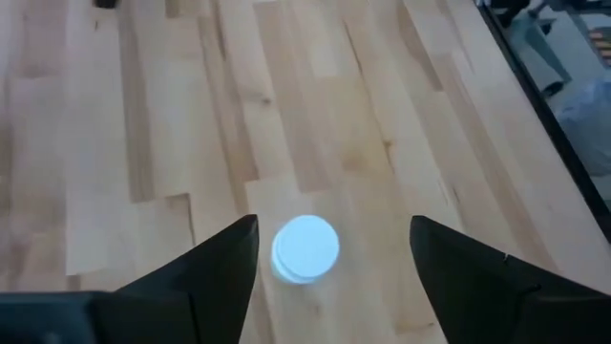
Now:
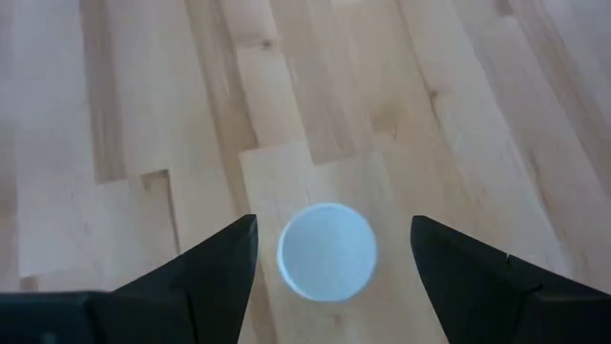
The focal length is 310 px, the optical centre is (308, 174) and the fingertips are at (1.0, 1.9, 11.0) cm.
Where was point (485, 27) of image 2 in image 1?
[425, 99]
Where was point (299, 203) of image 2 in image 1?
[289, 221]
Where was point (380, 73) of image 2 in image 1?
[349, 127]
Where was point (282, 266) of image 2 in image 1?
[276, 262]
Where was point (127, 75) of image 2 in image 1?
[157, 118]
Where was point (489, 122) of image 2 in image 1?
[426, 165]
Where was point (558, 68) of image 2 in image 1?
[473, 130]
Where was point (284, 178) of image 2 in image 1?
[278, 202]
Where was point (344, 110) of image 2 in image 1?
[322, 153]
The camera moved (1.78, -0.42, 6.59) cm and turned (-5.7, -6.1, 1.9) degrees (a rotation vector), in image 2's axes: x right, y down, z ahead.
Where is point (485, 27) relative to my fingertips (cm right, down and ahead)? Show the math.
In image 1: (425, 99)
Lens distortion: small
With the camera's turn undone = (425, 99) rotated by (5.7, 6.1, -1.9) degrees = (466, 56)
Disparity in y = 56 - 27 = 29 px
Pixels from centre = 56 - 174 = -118 px
Depth = (focal length * move down - pixels from centre * move ahead) / disparity = (310 * (-0.42) - (-118) * 6.59) / 29 = (-130.2 - (-777.62)) / 29 = 647.42 / 29 = 22.3 cm
Right of the camera ~ 12.9 cm
Down from the camera ~ -10.8 cm
Offset = (right, down, depth) - fingertips = (12.9, -10.8, 22.3) - (1.0, 1.9, 11.0) = (11.9, -12.7, 11.3) cm
Would the fingertips close on that exact spot? no
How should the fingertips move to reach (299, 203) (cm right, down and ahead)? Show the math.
In image 1: (289, 221)
Lens distortion: small
With the camera's turn undone = (289, 221) rotated by (5.7, 6.1, -1.9) degrees = (323, 190)
Disparity in x = 323 - 299 = 24 px
Pixels from centre = 323 - 308 = 15 px
Depth = (focal length * move right - pixels from centre * move ahead) / disparity = (310 * 1.78 - 15 * 6.59) / 24 = (551.8 - 98.85) / 24 = 452.95 / 24 = 18.9 cm
Right of the camera = (x - centre x) * depth / focal length = (299 - 308) * 18.9 / 310 = -0.5 cm
Down from the camera = (y - centre y) * depth / focal length = (203 - 174) * 18.9 / 310 = 1.8 cm
Offset = (right, down, depth) - fingertips = (-0.5, 1.8, 18.9) - (1.0, 1.9, 11.0) = (-1.5, -0.1, 7.9) cm
Would the fingertips close on that exact spot? no
